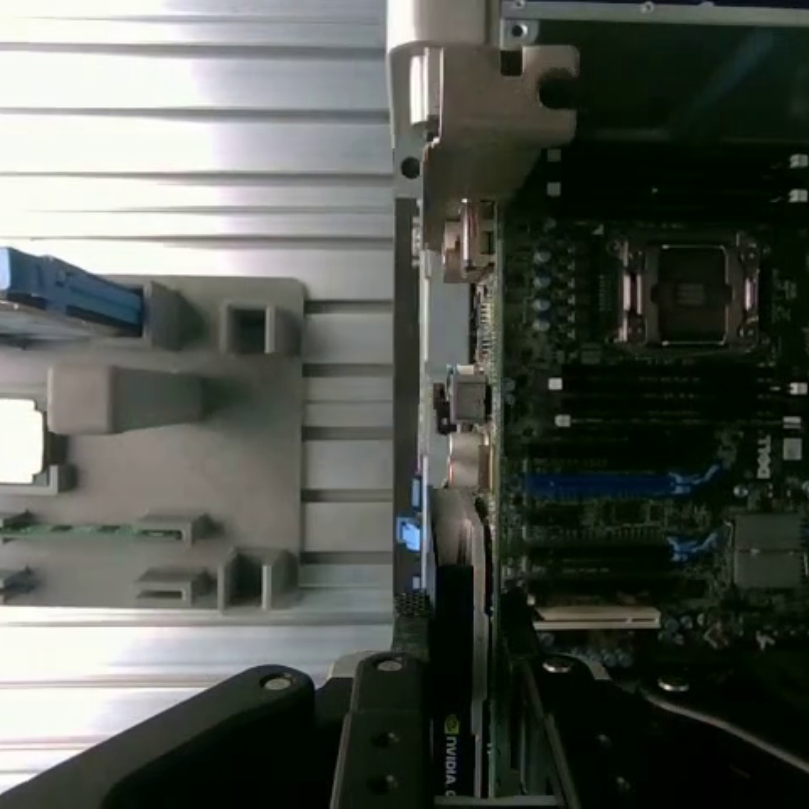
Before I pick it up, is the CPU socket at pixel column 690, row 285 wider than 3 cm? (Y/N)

Y

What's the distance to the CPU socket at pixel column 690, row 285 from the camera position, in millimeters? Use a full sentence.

The range from the camera to the CPU socket at pixel column 690, row 285 is 403 mm.

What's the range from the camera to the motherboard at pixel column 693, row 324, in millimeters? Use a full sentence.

The estimated depth of the motherboard at pixel column 693, row 324 from the camera is 404 mm.

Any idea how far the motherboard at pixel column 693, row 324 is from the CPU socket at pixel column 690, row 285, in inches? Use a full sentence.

The straight-line distance between the motherboard at pixel column 693, row 324 and the CPU socket at pixel column 690, row 285 is 0.9 in.

